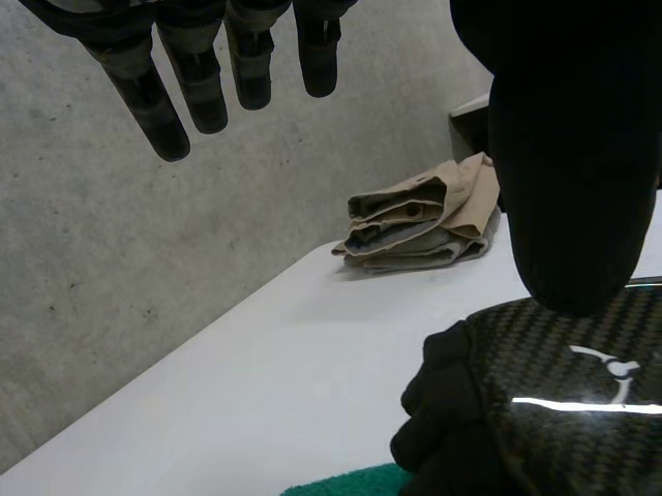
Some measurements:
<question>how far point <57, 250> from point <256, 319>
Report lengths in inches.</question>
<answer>11.8 inches.</answer>
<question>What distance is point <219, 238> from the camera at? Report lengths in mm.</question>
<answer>768 millimeters.</answer>
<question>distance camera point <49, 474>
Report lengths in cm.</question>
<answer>45.1 centimeters.</answer>
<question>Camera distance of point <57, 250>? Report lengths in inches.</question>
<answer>22.1 inches.</answer>
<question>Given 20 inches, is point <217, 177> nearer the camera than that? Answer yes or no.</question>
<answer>No.</answer>
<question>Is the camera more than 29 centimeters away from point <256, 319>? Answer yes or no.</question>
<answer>Yes.</answer>
